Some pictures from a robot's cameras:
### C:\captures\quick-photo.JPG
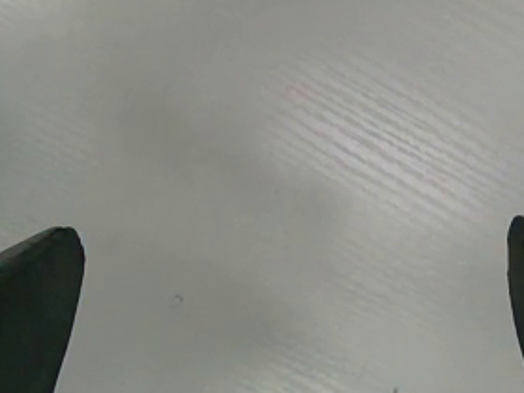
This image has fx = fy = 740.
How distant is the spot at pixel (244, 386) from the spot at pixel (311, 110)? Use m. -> 0.108
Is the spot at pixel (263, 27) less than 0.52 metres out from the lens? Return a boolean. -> true
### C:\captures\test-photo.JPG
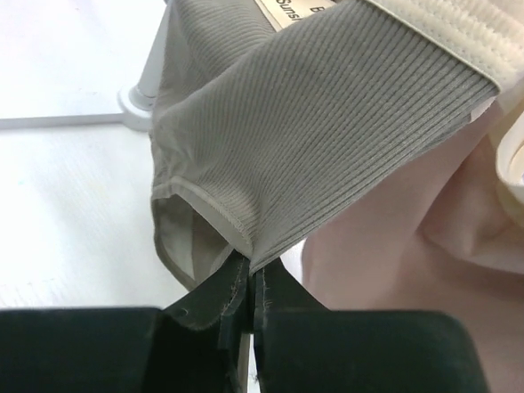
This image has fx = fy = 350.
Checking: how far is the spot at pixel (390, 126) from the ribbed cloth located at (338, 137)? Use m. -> 0.014
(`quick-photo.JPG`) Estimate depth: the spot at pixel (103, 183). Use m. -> 0.282
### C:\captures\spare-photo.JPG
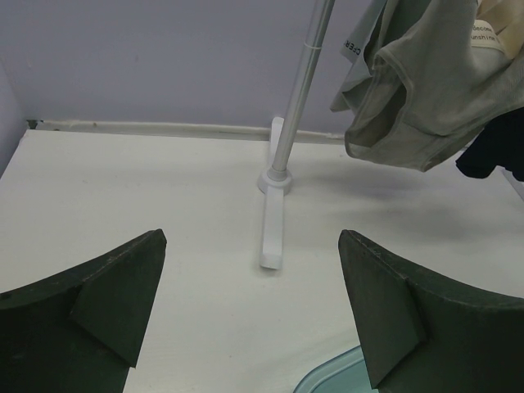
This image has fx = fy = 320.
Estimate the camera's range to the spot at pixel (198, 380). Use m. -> 0.352
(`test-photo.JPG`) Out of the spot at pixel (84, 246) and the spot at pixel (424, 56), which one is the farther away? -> spot at pixel (84, 246)
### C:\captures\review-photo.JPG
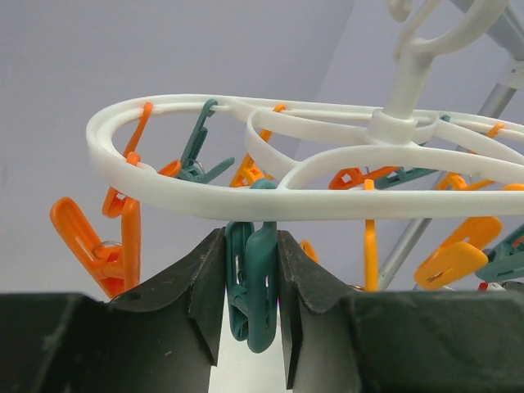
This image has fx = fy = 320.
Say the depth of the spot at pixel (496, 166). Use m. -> 0.173
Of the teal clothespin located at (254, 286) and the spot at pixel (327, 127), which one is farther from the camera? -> spot at pixel (327, 127)
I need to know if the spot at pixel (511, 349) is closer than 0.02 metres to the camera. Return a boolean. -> false
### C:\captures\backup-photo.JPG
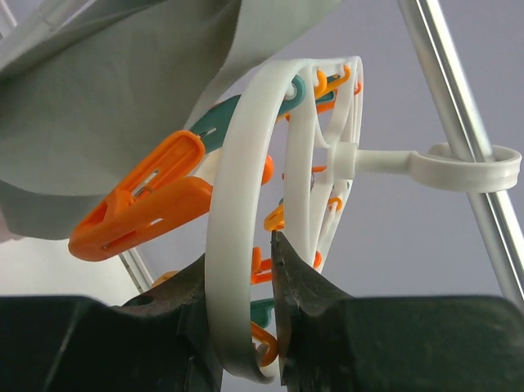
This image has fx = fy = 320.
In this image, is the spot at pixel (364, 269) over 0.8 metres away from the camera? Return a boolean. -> false
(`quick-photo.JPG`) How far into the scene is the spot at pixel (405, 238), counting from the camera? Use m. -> 0.285
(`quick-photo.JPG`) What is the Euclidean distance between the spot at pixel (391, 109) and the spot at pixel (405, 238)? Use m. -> 0.050
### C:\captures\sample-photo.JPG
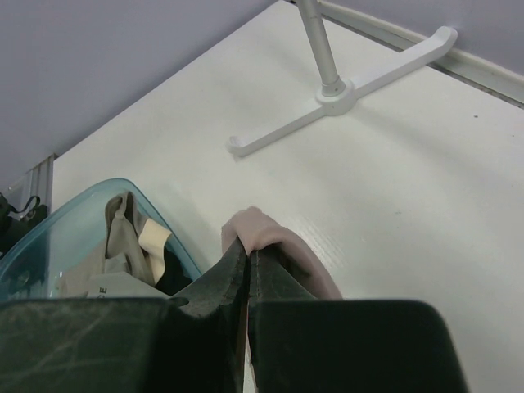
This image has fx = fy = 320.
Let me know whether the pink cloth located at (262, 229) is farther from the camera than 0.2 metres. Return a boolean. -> false
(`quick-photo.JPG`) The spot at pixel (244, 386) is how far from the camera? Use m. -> 0.288
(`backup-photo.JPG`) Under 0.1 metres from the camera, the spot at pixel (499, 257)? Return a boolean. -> false
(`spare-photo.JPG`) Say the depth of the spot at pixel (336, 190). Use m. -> 0.608
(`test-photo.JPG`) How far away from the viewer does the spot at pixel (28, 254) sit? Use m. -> 0.323
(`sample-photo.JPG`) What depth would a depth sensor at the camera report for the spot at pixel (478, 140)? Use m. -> 0.376
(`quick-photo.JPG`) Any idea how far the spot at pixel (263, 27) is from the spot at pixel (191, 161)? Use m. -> 0.058
